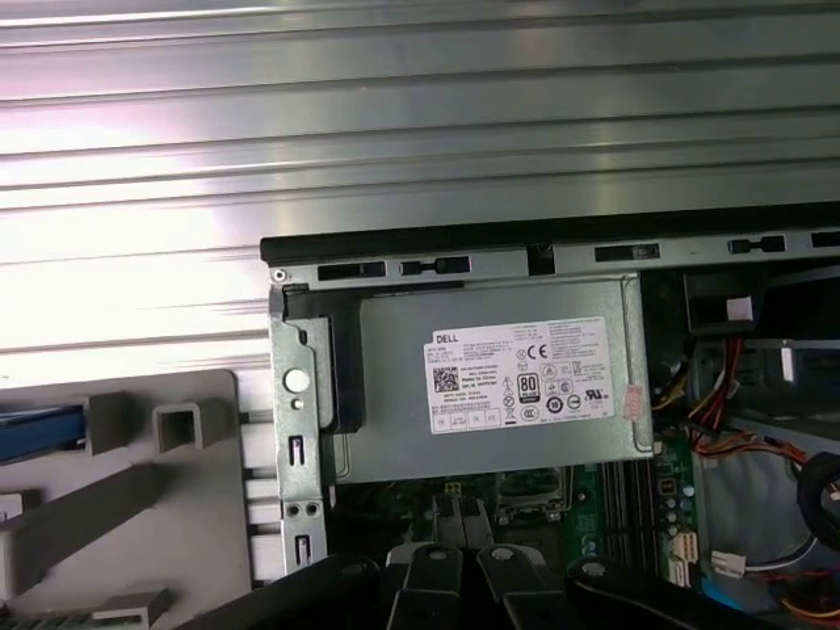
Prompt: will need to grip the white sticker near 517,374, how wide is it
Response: Probably around 4.3 cm.

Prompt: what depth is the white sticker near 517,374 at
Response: 21.7 cm from the camera.

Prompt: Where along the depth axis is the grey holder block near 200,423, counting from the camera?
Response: Approximately 32.4 cm.

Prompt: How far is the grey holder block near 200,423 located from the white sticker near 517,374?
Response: I get 21.3 cm.

